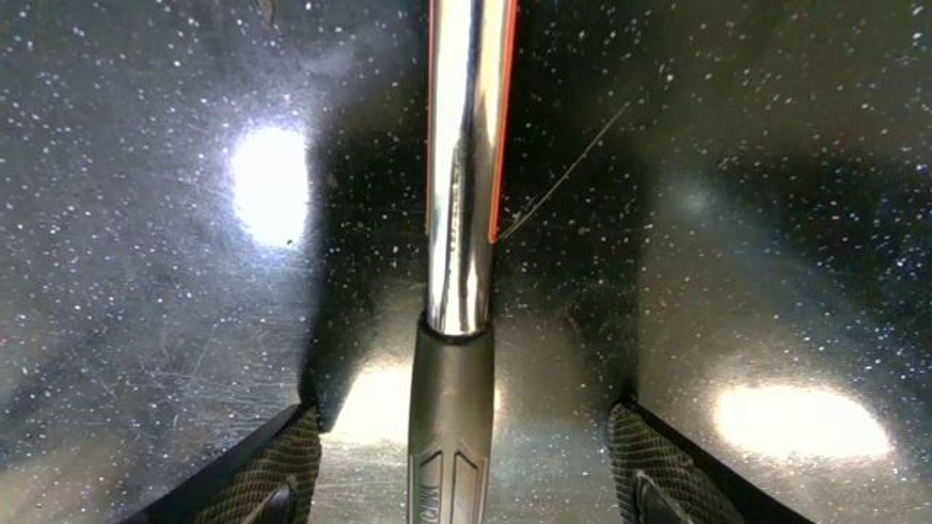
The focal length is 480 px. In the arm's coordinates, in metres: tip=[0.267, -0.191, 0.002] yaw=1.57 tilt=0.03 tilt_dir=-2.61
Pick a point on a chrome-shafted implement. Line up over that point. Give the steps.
Chrome-shafted implement: pixel (463, 175)
Where the gripper would land: (464, 412)
Error right in the image ≈ 0.000 m
Error up in the image ≈ 0.053 m
Image right, in the arm's axes = (cos(yaw), sin(yaw)) = (cos(1.57), sin(1.57)) = (0.001, 1.000)
Image up, in the arm's axes = (-sin(yaw), cos(yaw)) = (-1.000, 0.001)
Move = error right × image right + error up × image up = 0.000 × (0.001, 1.000) + 0.053 × (-1.000, 0.001) = (-0.053, 0.000) m
Target = tip + move = (0.267, -0.191) + (-0.053, 0.000) = (0.214, -0.191) m
Distance to move = √((-0.053)² + 0.000²) = 0.053 m
Lined up before the move (within 0.02 m)? 0.053 ≥ 0.02, so no
